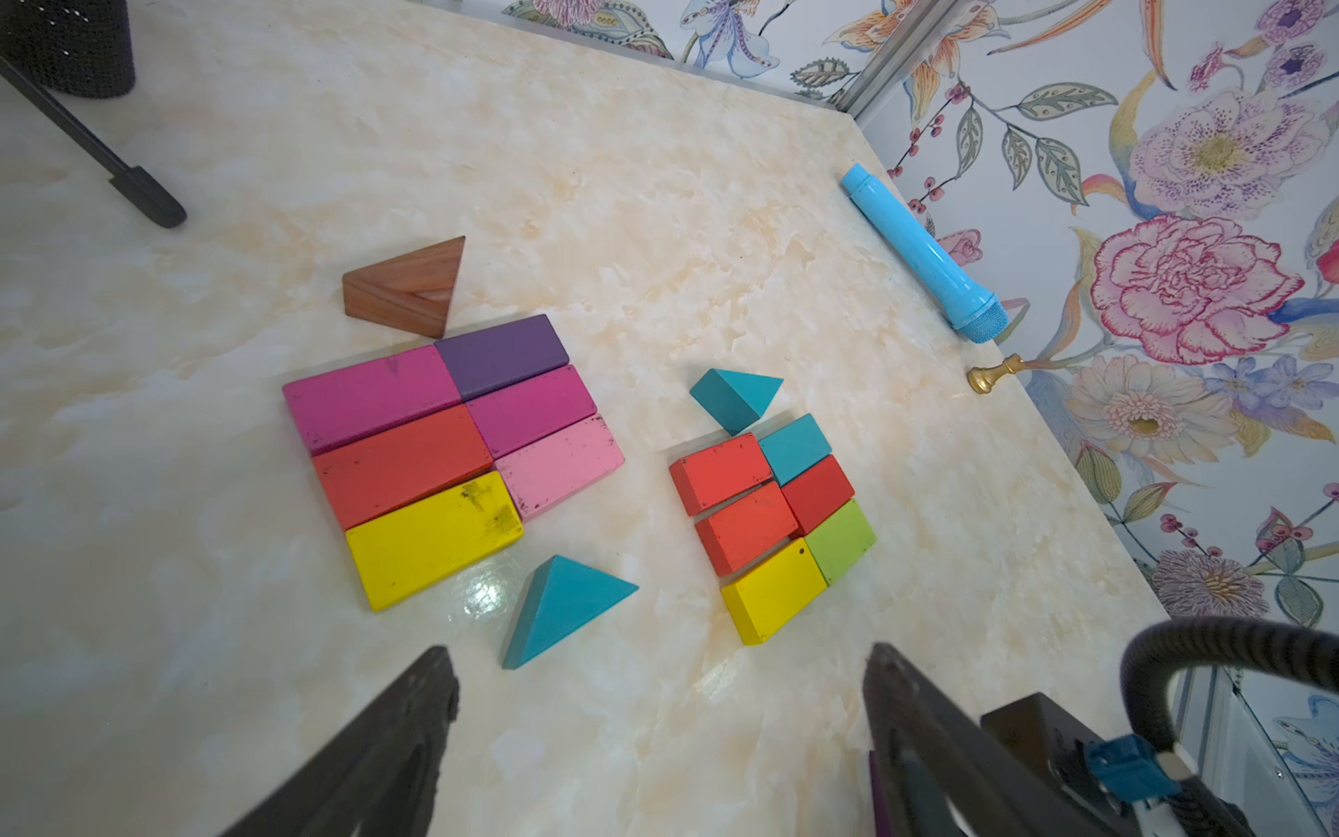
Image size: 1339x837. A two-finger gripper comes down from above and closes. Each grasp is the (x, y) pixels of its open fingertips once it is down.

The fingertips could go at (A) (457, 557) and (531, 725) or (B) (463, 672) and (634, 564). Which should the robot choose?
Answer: B

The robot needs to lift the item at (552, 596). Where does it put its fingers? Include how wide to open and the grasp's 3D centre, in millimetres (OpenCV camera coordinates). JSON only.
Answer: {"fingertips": [[530, 543], [577, 656]], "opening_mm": 50, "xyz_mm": [-48, 79, 206]}

